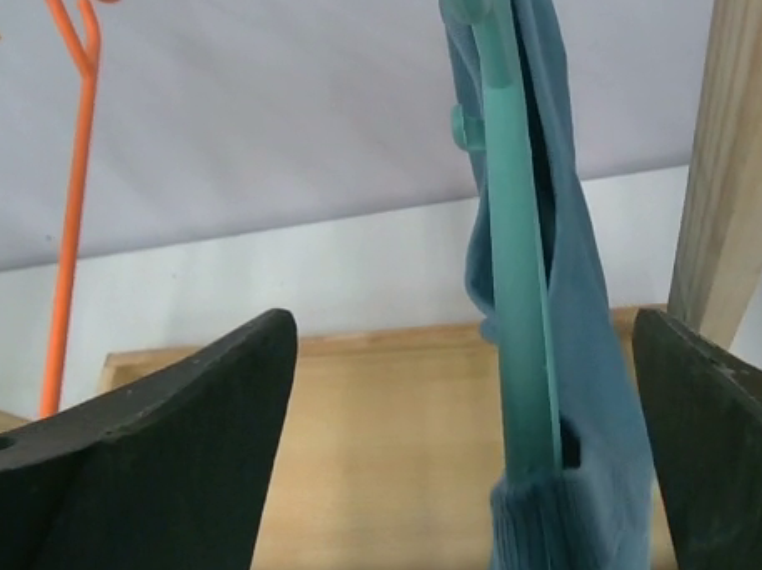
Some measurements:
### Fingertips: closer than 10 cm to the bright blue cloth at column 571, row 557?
Yes

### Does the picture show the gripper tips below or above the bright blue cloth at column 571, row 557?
Above

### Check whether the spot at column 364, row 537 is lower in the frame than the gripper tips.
Yes

